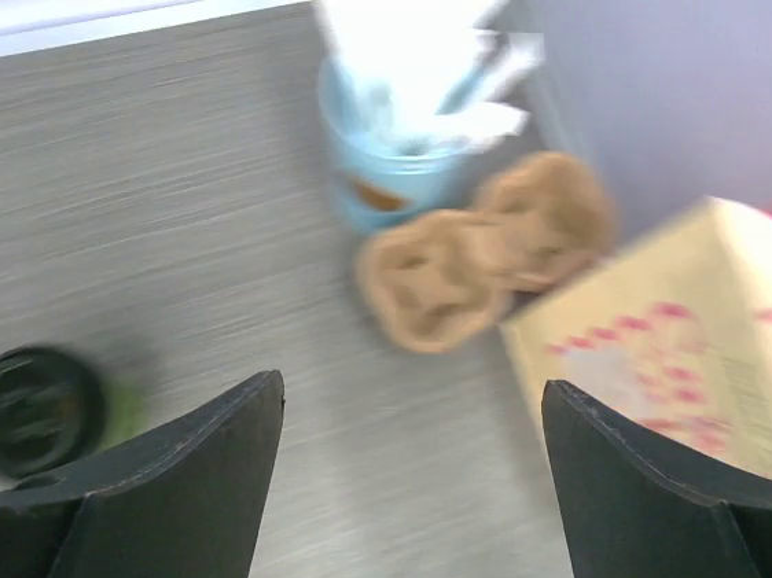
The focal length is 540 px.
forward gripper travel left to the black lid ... 96 mm
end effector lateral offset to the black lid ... Left: 231 mm
